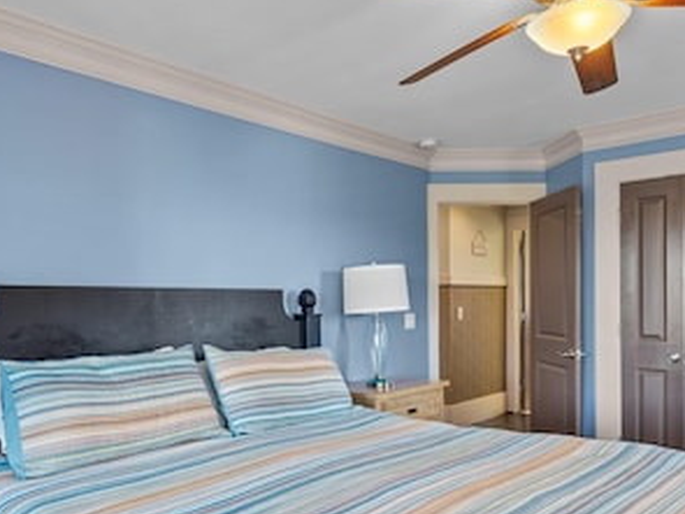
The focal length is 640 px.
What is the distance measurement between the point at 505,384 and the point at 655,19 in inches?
198

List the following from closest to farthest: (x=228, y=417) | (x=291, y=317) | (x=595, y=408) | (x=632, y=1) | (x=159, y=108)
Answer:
1. (x=632, y=1)
2. (x=228, y=417)
3. (x=159, y=108)
4. (x=291, y=317)
5. (x=595, y=408)

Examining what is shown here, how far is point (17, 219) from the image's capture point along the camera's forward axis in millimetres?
2603

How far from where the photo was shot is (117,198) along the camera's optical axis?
2958 millimetres

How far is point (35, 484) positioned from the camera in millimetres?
1847

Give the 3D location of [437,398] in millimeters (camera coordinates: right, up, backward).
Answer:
(597, -923, -4072)

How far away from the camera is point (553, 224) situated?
465cm

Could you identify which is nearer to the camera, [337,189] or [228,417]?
[228,417]

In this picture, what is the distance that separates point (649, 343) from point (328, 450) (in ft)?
9.43

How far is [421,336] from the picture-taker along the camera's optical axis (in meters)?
4.81

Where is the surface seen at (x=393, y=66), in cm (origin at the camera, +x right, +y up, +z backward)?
(24, 92, -329)

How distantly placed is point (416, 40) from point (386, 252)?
1836 mm

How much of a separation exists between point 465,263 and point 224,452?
4986mm

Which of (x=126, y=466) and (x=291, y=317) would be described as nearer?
(x=126, y=466)

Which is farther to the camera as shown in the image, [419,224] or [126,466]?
[419,224]

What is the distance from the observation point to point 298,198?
3.93m

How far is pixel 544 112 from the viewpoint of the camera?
163 inches

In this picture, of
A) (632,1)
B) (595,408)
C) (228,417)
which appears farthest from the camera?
(595,408)

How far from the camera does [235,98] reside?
3510 millimetres

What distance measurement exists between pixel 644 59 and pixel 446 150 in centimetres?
176

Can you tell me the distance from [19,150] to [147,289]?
809 millimetres

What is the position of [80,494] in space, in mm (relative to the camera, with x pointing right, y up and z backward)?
(-764, -690, -1755)

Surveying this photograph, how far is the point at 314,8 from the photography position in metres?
2.66
